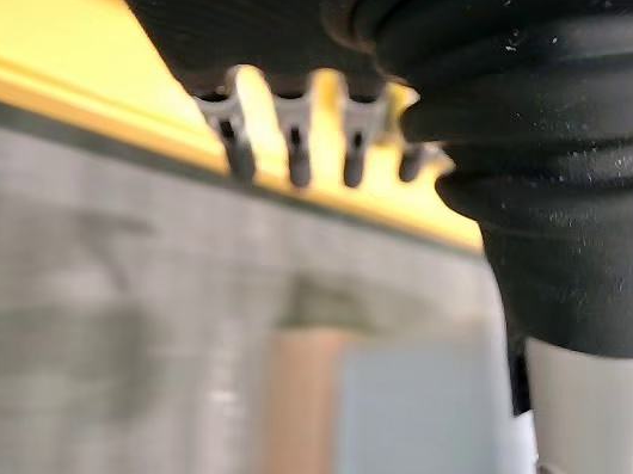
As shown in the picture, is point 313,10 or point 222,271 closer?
point 313,10

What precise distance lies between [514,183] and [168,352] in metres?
0.593

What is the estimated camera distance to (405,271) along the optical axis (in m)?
0.914

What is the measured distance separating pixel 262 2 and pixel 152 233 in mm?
579

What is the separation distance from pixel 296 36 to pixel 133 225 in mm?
572

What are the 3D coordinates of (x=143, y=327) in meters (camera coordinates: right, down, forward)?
(-0.265, 0.140, 0.543)

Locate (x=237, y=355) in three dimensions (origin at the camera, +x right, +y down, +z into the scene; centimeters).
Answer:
(-13.9, 20.7, 61.8)

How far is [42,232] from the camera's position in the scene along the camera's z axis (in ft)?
1.641

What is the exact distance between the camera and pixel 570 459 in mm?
83

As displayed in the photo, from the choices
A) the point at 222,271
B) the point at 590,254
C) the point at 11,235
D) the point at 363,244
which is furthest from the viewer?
the point at 363,244

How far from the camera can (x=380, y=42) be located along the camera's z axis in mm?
65

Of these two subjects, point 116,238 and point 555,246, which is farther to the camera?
point 116,238

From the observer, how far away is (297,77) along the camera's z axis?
0.094 metres

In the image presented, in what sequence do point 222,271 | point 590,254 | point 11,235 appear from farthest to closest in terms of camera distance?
point 222,271 → point 11,235 → point 590,254

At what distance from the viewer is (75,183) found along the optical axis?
0.540 metres

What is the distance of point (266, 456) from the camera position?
603mm

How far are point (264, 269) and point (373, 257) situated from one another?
0.958 ft

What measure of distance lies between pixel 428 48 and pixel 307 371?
1.914 feet

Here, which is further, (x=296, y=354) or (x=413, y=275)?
(x=413, y=275)

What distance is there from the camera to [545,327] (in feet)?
0.241

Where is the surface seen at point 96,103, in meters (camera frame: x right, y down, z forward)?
(-0.256, -0.154, 0.424)

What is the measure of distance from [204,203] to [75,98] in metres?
0.265

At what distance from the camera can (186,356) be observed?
1.871ft
